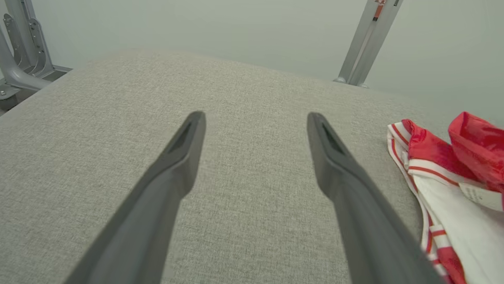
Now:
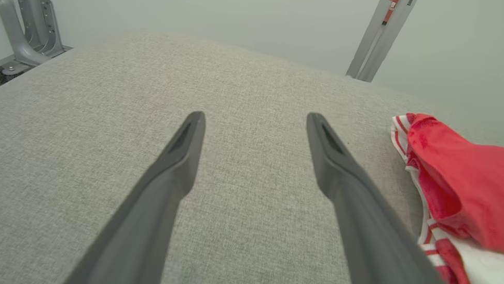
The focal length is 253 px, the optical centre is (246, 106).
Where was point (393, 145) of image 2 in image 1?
[390, 154]
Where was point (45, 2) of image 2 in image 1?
[33, 23]
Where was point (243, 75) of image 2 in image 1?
[237, 91]
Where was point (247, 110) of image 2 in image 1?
[244, 129]
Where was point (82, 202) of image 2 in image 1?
[86, 242]
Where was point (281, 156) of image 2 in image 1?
[280, 176]
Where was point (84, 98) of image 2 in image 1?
[79, 130]
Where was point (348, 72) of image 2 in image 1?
[339, 76]
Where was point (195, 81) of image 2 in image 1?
[189, 102]
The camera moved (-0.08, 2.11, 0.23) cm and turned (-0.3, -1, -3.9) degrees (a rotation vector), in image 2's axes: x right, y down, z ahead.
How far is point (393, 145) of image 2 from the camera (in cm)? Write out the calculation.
In image 1: (390, 154)
Lens distortion: small
Without the rotation = (390, 154) rotated by (0.3, 1, 3.9) degrees = (392, 163)
Parallax in y = 163 - 145 = 18 px
Pixels from centre = 163 - 106 = 57 px
Depth = (focal length * move down - pixels from centre * move ahead) / parallax = (253 * 2.11 - 57 * 0.23) / 18 = (533.83 - 13.11) / 18 = 520.72 / 18 = 28.9 cm
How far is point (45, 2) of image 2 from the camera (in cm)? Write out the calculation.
In image 1: (33, 23)
Lens distortion: too large to triangulate
Depth: about 78.4 cm
